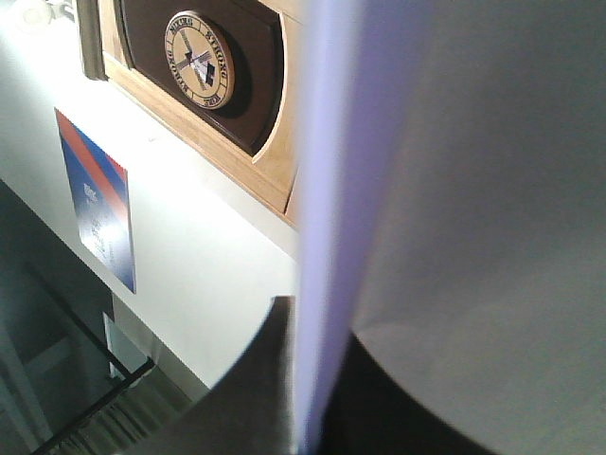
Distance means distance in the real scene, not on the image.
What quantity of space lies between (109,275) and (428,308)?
57.87 inches

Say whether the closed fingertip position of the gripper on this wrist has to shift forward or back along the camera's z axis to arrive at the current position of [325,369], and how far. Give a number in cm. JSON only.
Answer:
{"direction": "back", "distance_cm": 3.7}

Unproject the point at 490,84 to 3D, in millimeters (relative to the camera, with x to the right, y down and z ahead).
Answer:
(120, -81, 298)

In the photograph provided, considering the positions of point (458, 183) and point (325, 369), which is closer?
point (325, 369)

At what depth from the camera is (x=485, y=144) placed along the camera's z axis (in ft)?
1.039

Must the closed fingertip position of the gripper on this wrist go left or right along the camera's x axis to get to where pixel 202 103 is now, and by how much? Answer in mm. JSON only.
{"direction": "left", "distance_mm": 184}

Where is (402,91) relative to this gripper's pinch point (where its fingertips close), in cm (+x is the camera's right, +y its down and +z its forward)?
(6.9, -11.3, 20.1)

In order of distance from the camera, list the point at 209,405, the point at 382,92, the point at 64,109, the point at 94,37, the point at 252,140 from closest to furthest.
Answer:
the point at 209,405, the point at 382,92, the point at 252,140, the point at 94,37, the point at 64,109

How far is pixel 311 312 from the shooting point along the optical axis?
4.16 inches

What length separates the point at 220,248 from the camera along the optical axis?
108.3 centimetres

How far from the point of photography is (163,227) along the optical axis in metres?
1.211

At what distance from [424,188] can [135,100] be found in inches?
32.84

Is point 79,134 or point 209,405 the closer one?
point 209,405

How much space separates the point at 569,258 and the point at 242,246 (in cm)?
76.3

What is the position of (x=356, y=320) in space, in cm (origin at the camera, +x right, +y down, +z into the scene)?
(5.4, 10.7, 46.5)

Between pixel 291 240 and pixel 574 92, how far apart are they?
67.1 cm

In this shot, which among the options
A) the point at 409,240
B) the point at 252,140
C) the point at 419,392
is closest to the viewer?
the point at 409,240

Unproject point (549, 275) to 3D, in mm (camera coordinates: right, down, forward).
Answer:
(178, 45, 337)

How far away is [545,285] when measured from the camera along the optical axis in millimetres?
345

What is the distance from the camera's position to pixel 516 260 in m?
0.342

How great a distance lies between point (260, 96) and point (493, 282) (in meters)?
0.525

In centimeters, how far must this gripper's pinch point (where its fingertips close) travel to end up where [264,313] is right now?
99.2

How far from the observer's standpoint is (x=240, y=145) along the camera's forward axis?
0.869 m

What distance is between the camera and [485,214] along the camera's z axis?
33.8 cm

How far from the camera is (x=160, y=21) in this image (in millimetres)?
840

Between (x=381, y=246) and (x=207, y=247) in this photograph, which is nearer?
(x=381, y=246)

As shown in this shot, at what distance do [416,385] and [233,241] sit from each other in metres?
0.627
